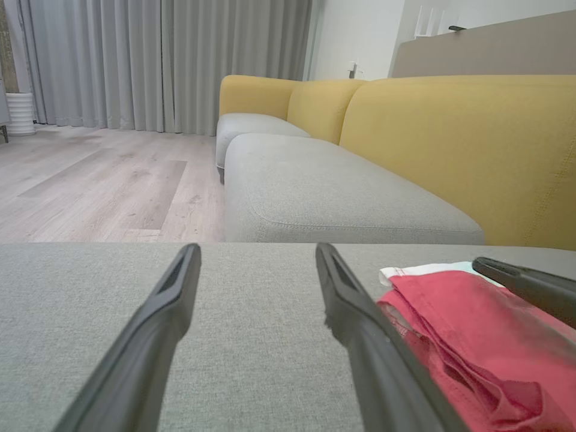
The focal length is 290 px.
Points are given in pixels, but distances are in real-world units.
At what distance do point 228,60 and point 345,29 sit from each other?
4.654 ft

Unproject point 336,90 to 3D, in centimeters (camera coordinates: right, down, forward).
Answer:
(27.1, -71.8, 173.5)

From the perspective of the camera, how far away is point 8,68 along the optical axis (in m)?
2.212

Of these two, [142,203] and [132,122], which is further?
[132,122]

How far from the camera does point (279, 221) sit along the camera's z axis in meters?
0.574

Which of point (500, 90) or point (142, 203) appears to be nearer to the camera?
point (500, 90)

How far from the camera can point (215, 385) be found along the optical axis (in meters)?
0.181

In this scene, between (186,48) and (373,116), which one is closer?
(373,116)

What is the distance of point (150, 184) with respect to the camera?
1626 millimetres

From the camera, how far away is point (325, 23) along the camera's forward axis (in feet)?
9.243

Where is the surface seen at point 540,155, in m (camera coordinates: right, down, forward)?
(0.524, -0.126, 0.650)

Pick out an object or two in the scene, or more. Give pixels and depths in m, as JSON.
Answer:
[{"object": "yellow sofa", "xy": [473, 150], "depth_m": 0.805}]

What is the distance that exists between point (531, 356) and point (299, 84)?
2.649 m

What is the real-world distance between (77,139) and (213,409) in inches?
121.26

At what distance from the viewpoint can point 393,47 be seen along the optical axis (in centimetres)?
173.2

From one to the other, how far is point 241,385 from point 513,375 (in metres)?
0.172

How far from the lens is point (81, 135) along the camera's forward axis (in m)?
2.642

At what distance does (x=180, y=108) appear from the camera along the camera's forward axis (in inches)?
129.31
